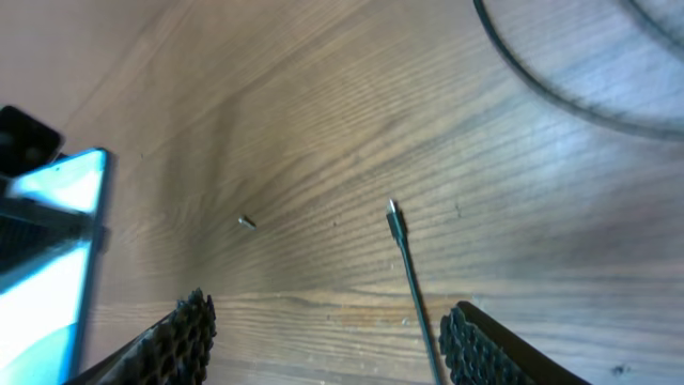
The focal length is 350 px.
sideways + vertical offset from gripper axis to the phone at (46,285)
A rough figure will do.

You'd move 142 mm to the left and 40 mm down.

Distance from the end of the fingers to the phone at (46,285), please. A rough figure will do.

159 mm in a straight line.

